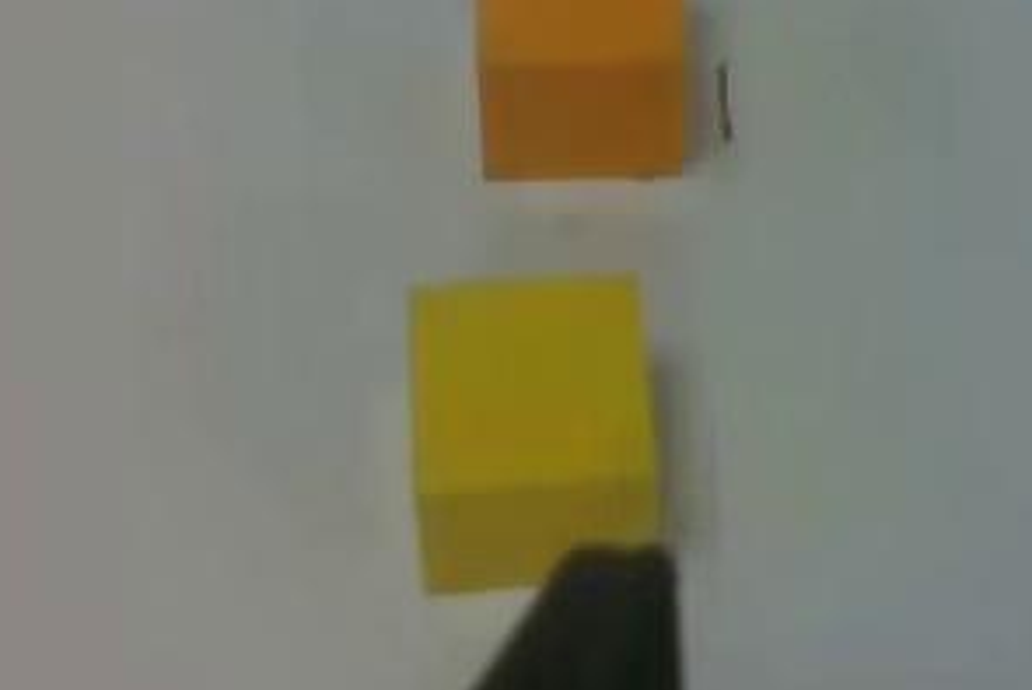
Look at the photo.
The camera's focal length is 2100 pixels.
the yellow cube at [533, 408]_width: 3.9 centimeters
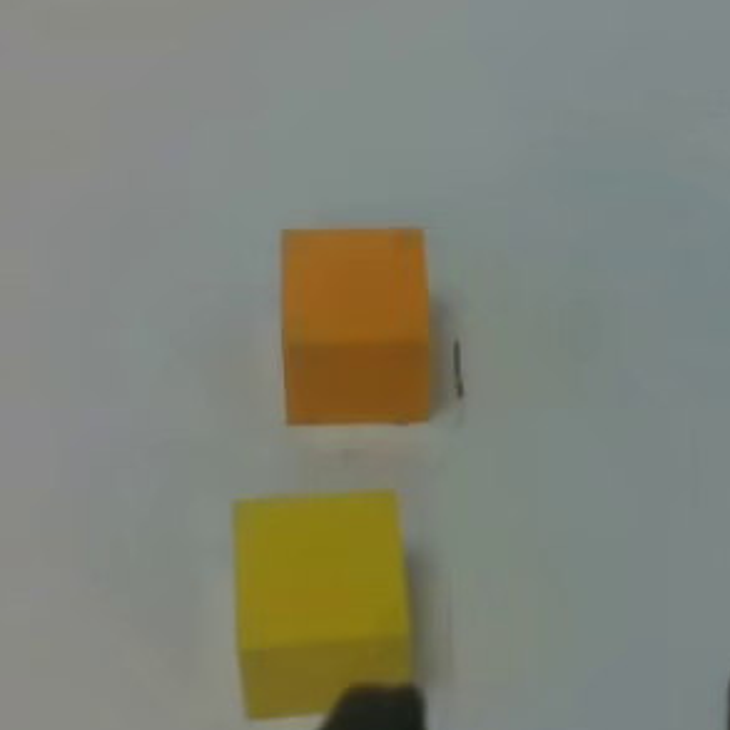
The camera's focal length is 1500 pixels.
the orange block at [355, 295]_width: 3.8 centimeters
